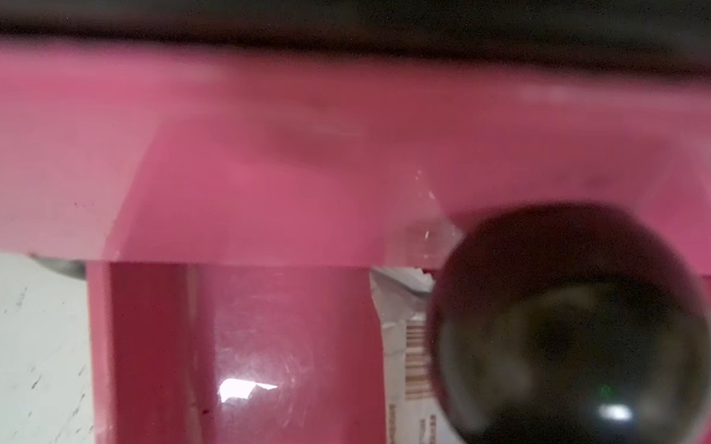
What's the straight distance from the surface at <39, 374> over to the surface at <41, 433> in inches? Just the number.
0.9
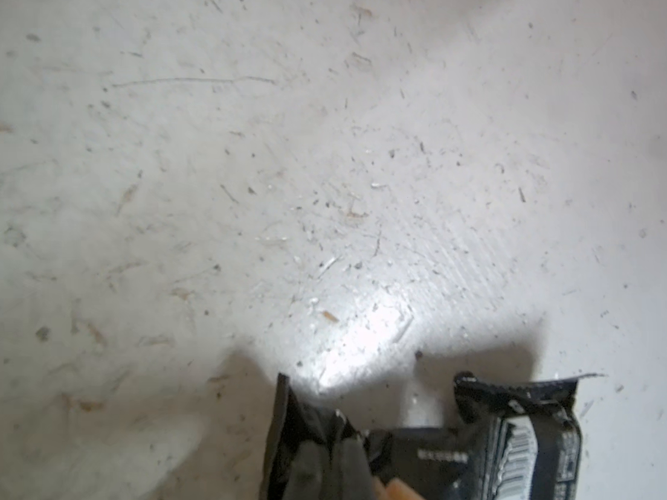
What's the straight distance from the surface at <27, 252> over to the surface at <304, 27> in inches? Just the number.
3.4
